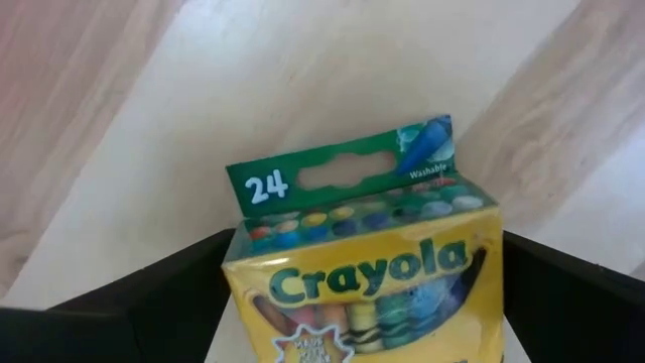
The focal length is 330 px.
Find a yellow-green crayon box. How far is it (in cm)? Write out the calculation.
Location: (361, 266)
Edge pixels: (230, 243), (500, 238)
Apparent size = √((500 − 230)² + (243 − 238)²) = 270 px
Actual size ≈ 7.0 cm
Depth = focal length × actual size / apparent size = 330 × 7.0 / 270 = 8.6 cm
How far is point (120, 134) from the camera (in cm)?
9.7
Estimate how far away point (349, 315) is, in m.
0.083
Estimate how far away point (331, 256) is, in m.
0.080
